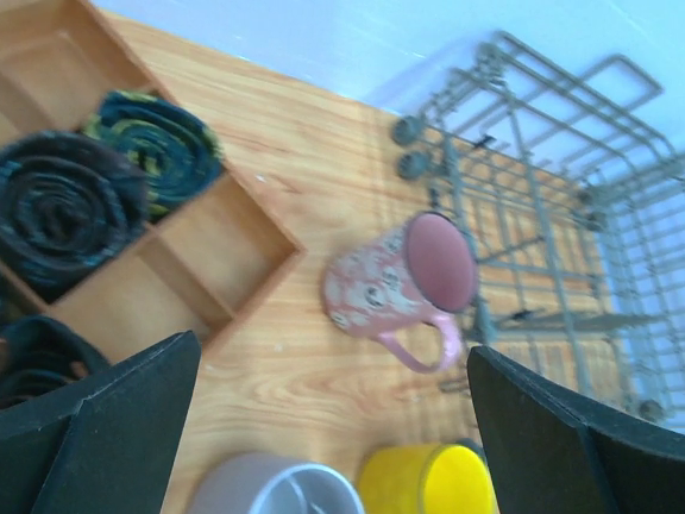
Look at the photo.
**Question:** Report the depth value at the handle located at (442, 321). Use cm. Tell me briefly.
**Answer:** I'd say 37.0 cm.

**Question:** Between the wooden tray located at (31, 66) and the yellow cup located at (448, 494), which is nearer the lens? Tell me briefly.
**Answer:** Should be the wooden tray.

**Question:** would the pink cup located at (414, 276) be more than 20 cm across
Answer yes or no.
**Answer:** no

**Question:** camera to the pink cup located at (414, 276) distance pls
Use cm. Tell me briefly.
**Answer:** About 35.2 cm.

